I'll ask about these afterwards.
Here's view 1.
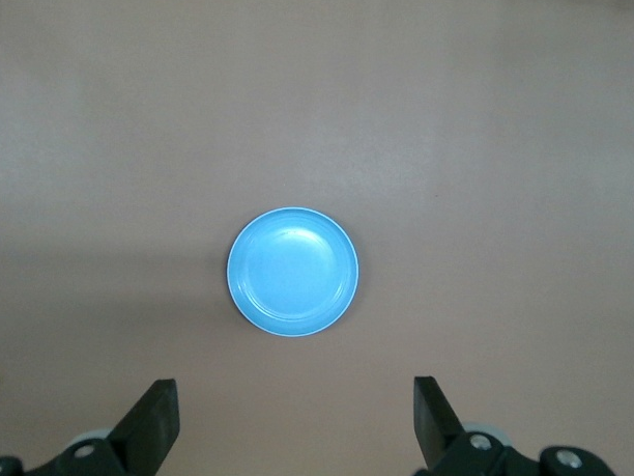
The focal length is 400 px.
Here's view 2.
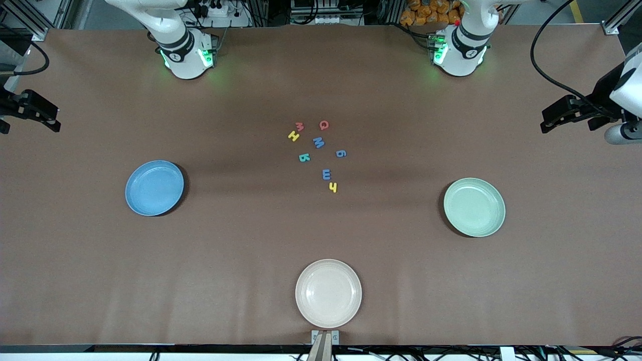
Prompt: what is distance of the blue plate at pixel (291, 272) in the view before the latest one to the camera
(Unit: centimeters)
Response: The depth is 62.5 cm.

